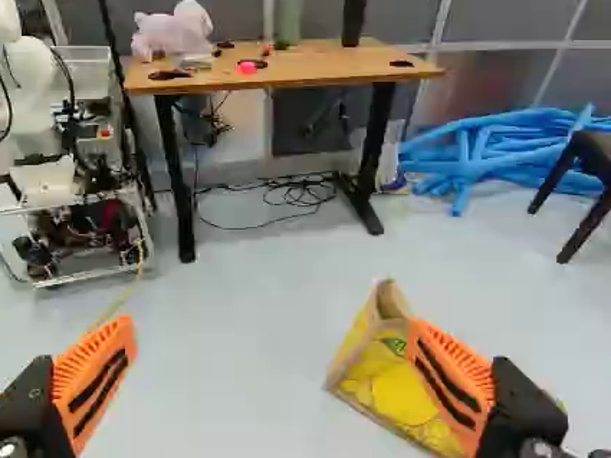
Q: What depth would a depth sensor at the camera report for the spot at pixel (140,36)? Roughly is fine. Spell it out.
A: Four feet.
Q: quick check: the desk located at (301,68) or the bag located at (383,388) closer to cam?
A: The bag.
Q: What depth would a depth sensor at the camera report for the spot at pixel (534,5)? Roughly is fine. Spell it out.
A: Six feet.
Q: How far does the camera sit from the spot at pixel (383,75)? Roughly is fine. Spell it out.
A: Four feet.
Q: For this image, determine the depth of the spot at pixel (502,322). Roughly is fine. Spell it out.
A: Four feet.
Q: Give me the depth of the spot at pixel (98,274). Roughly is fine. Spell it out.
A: Four feet.
